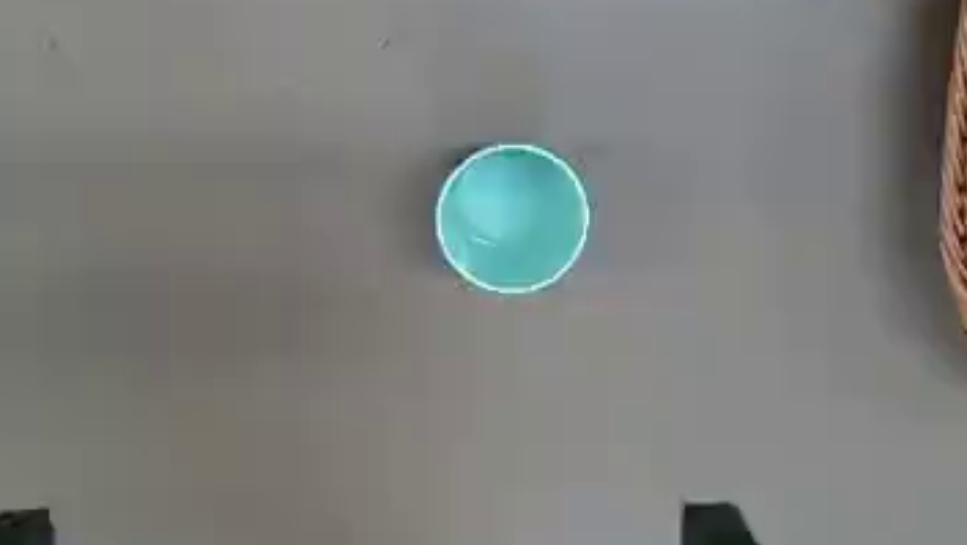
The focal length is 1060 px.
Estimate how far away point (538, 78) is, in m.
0.611
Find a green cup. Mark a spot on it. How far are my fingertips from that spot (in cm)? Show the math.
Where the fingertips would meet: pixel (378, 513), depth ~ 15.6 cm
Green cup: pixel (516, 212), depth ~ 60.8 cm
Ahead = object depth - fingertip depth = 60.8 - 15.6 = 45.2 cm
Right of the fingertips ~ 5.4 cm
Down from the fingertips ~ -1.4 cm
Total distance = sqrt(ahead**2 + right**2 + down**2) = sqrt(45.2**2 + 5.4**2 + (-1.4)**2) = 45.5 cm
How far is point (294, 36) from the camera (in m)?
0.610
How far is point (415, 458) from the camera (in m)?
0.639
